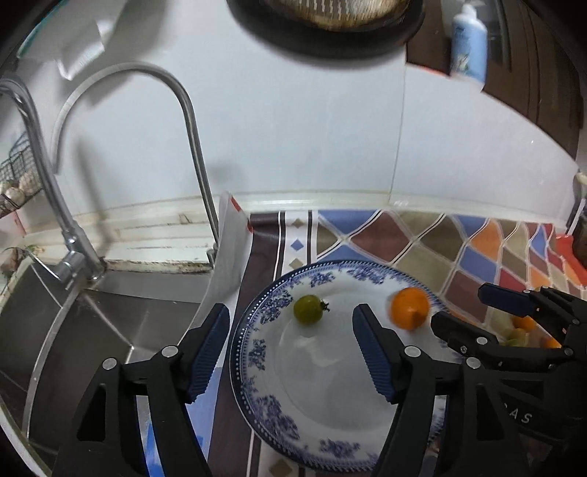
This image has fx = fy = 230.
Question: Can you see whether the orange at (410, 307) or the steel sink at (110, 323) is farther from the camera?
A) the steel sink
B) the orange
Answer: A

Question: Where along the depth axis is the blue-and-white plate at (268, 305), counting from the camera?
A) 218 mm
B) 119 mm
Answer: A

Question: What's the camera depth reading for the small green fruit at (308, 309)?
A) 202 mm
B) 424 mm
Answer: A

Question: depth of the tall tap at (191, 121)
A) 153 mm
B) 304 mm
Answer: A

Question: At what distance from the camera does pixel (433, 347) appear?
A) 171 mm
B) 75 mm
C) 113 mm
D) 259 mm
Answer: A

